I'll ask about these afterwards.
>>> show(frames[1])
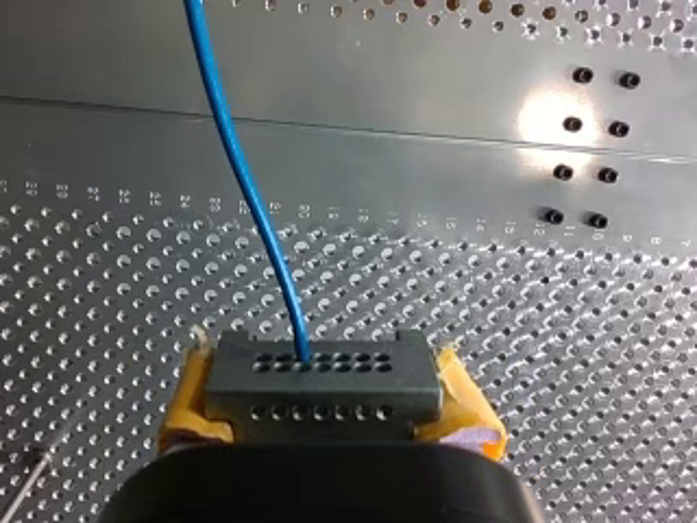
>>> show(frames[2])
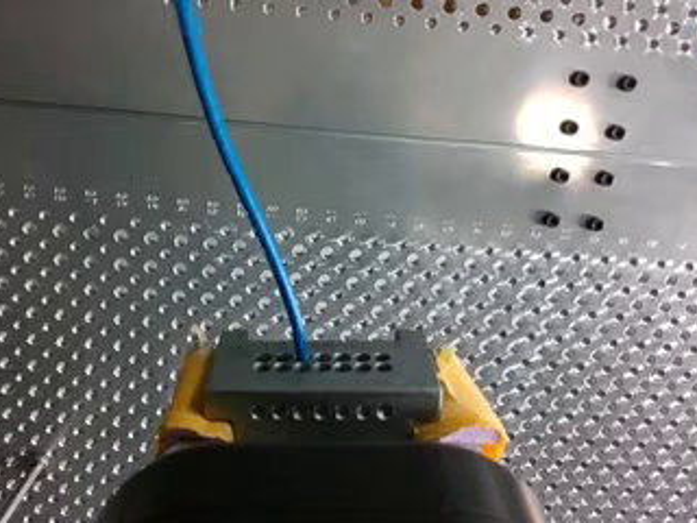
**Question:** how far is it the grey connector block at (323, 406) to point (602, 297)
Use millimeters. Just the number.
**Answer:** 405

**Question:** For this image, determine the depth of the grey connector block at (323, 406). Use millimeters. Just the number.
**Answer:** 109

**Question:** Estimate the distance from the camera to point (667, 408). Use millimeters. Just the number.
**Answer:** 500

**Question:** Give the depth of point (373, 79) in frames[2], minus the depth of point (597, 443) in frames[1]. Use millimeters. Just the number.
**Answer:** -85

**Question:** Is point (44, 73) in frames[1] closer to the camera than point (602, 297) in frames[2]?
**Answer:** yes

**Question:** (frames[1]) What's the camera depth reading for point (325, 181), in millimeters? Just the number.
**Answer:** 434

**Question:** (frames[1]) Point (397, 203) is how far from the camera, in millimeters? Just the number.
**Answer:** 441

